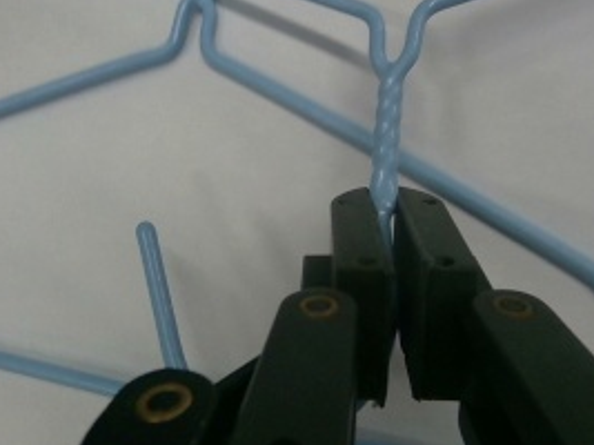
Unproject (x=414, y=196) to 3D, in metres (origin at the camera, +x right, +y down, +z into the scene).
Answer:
(0.024, -0.005, 0.095)

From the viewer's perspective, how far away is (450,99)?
0.421ft

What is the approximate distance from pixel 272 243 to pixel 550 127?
0.080 m

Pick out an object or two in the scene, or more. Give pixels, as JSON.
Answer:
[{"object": "blue hanger", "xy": [385, 119]}]

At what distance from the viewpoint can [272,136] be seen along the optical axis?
14.1 cm

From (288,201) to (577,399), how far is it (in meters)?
0.096

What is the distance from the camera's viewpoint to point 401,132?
5.14 inches

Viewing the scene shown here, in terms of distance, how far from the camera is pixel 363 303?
0.245 feet

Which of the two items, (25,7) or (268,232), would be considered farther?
(25,7)

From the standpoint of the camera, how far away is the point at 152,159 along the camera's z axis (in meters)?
0.150

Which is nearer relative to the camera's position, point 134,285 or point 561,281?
point 561,281

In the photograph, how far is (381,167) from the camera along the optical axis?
0.342 feet

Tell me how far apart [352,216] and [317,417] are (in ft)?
0.151

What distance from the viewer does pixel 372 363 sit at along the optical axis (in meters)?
0.075

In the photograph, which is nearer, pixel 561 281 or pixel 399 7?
pixel 561 281

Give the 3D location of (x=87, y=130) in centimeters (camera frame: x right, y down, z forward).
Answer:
(-6.6, -2.9, 15.8)

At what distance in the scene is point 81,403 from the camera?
0.143 m

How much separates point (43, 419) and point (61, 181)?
0.070m
